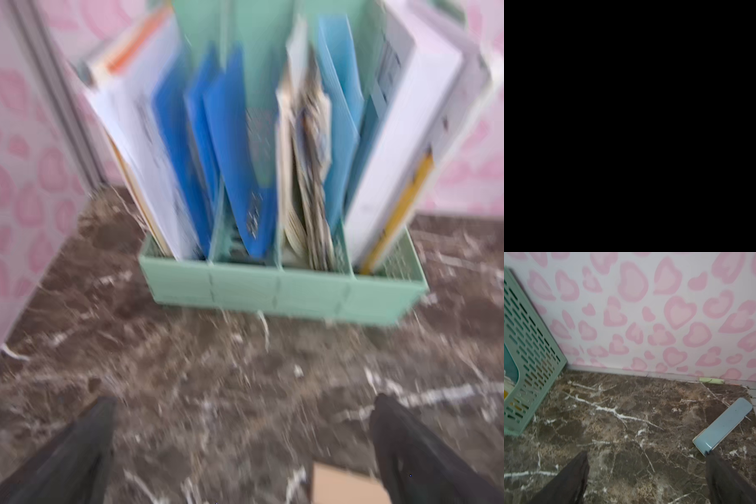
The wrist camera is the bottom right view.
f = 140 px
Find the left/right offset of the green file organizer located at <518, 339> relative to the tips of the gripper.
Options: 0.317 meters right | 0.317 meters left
0.317 meters left
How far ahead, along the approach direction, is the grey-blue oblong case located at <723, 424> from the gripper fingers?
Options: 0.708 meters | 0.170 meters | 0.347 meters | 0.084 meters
0.170 meters
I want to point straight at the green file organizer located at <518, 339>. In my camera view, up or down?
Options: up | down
up
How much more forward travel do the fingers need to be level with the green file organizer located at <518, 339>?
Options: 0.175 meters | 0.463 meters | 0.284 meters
0.284 meters
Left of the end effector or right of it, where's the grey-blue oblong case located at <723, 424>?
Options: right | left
right
